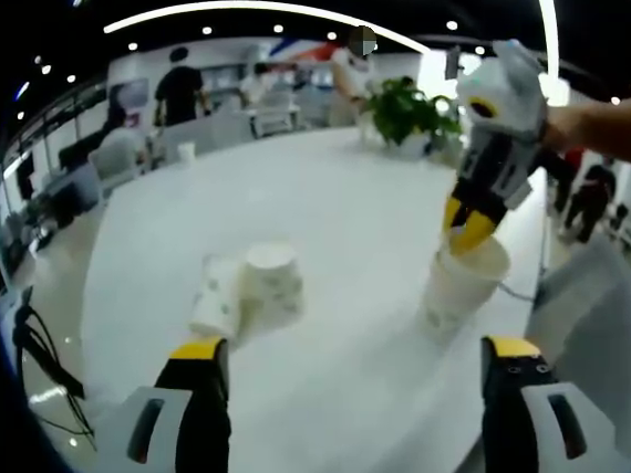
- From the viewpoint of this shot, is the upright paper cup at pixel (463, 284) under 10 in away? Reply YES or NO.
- YES
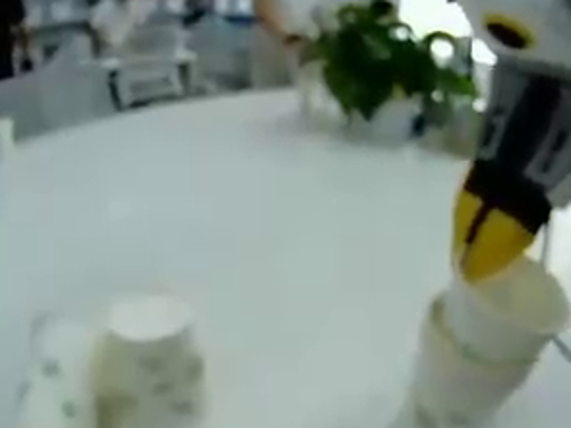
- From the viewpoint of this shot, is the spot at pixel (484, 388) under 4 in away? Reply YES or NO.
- NO
